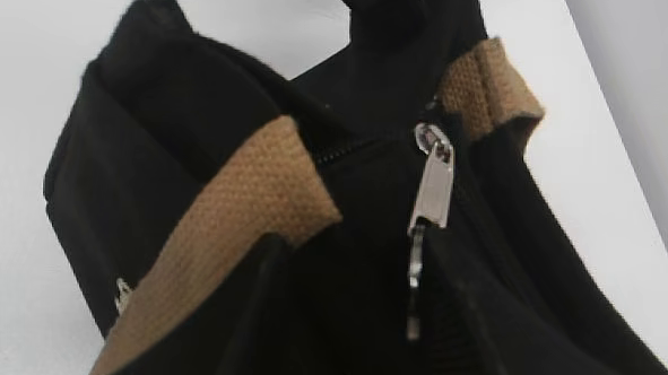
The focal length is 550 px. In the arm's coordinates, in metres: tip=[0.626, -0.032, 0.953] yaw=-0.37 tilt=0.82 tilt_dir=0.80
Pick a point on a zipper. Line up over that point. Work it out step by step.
Zipper: pixel (373, 144)
Where the gripper would land: (358, 278)
Offset right in the image ≈ -0.001 m
Offset up in the image ≈ 0.027 m
Image right, in the arm's axes = (cos(yaw), sin(yaw)) = (cos(-0.37), sin(-0.37)) = (0.932, -0.362)
Image up, in the arm's axes = (-sin(yaw), cos(yaw)) = (0.362, 0.932)
Move = offset right × image right + offset up × image up = -0.001 × (0.932, -0.362) + 0.027 × (0.362, 0.932) = (0.009, 0.026) m
Target = tip + move = (0.626, -0.032) + (0.009, 0.026) = (0.635, -0.006) m
Distance to move = √(0.009² + 0.026²) = 0.028 m
Lined up before moving (within 0.02 m)? 0.028 ≥ 0.02, so no
